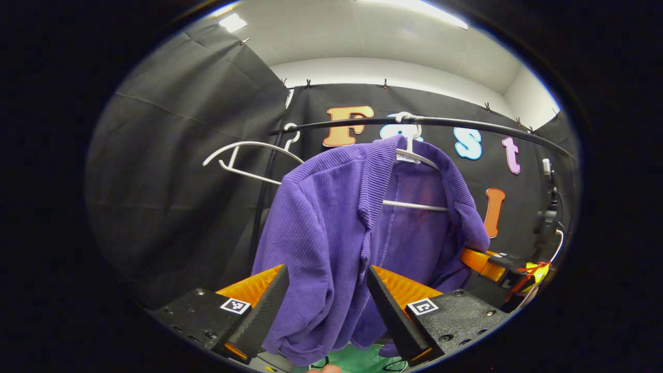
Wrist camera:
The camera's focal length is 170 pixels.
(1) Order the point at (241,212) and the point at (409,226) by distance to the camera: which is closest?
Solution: point at (409,226)
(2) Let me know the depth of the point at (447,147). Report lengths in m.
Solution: 0.702
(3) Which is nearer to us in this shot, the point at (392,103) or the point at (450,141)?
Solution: point at (450,141)
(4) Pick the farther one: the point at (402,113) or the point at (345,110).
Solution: point at (345,110)
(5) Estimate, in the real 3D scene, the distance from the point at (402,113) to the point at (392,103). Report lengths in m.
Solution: 0.763
